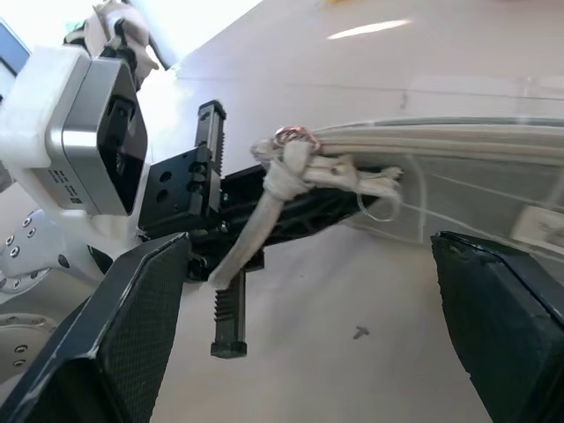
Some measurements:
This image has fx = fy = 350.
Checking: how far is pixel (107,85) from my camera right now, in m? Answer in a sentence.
The estimated depth of pixel (107,85) from the camera is 0.111 m.

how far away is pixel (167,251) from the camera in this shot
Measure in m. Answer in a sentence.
In camera coordinates, pixel (167,251) has a depth of 0.084 m.

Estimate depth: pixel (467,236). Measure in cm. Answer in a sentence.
From the lens, pixel (467,236) is about 8.8 cm away.

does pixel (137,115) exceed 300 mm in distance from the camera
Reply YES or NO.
NO

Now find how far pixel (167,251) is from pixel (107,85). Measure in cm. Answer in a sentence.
Pixel (107,85) and pixel (167,251) are 6.4 cm apart.

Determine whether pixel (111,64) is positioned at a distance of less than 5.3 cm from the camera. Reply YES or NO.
NO

